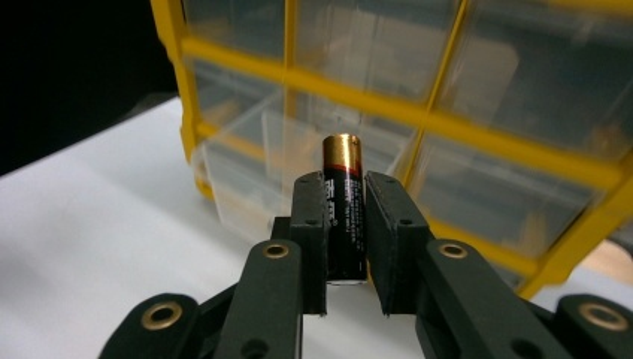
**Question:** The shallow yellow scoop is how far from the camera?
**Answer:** Not found.

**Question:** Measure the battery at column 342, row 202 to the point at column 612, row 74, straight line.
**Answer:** 0.186 meters.

